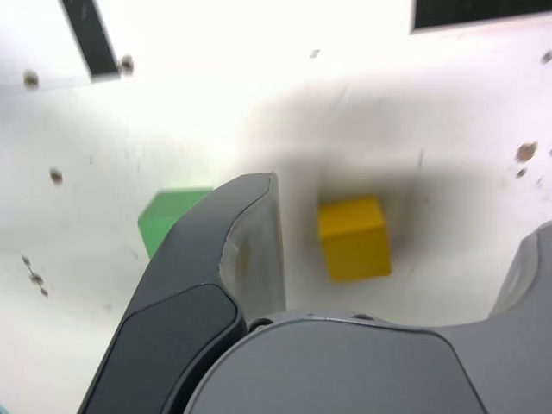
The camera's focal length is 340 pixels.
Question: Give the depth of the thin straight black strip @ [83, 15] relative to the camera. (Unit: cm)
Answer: About 18.7 centimeters from the camera.

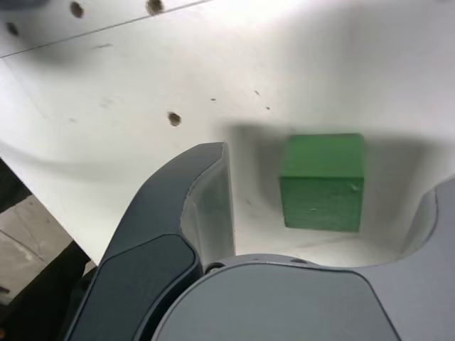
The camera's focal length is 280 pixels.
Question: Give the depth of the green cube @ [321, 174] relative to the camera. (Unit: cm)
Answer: About 13.5 centimeters from the camera.

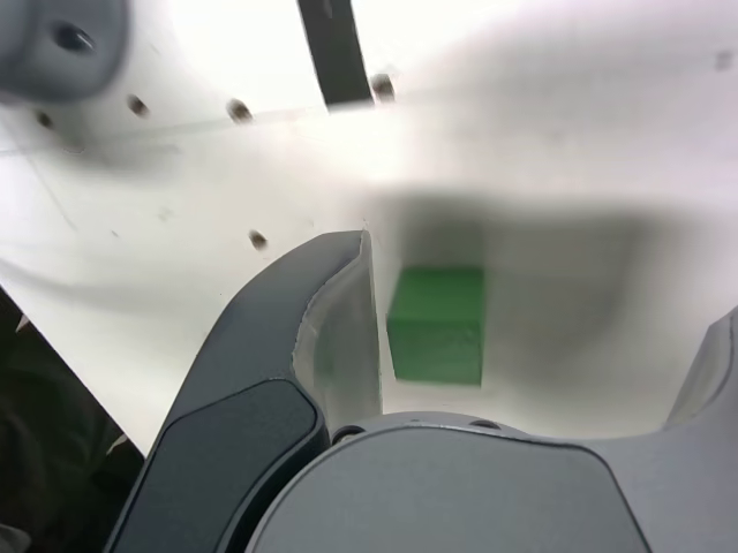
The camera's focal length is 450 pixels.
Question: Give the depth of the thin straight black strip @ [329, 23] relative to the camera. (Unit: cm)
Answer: About 16.3 centimeters from the camera.

